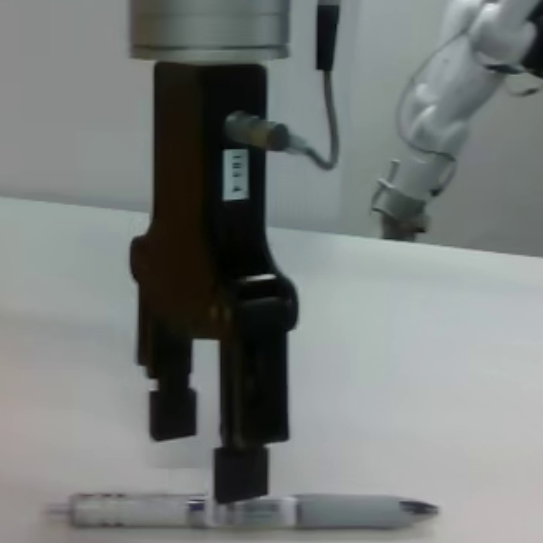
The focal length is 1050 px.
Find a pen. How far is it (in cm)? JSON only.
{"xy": [254, 512], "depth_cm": 39.2}
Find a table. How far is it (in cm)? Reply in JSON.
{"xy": [497, 413], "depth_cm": 50.8}
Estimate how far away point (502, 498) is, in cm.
43.0
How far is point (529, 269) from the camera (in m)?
0.732
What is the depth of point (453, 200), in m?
2.466
